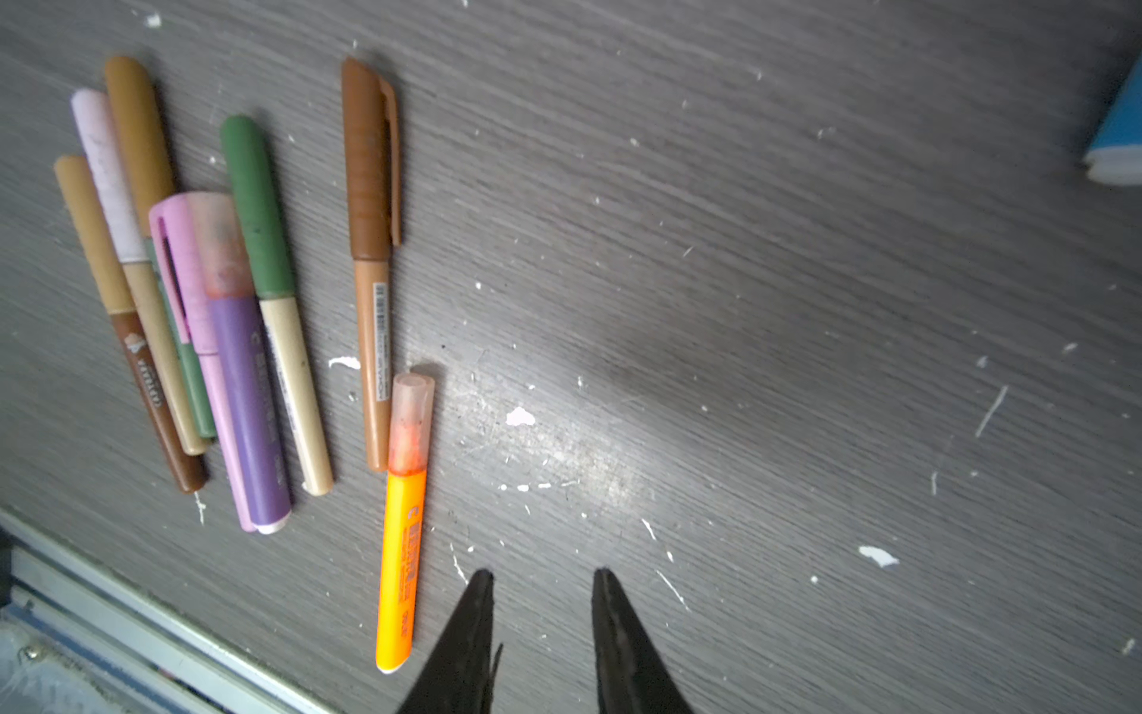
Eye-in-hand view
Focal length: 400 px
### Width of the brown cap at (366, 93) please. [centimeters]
1.7 centimeters

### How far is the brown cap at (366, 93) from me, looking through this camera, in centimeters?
12.7 centimeters

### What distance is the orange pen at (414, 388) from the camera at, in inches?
5.8 inches

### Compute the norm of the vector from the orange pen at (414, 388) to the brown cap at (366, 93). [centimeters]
9.2 centimeters

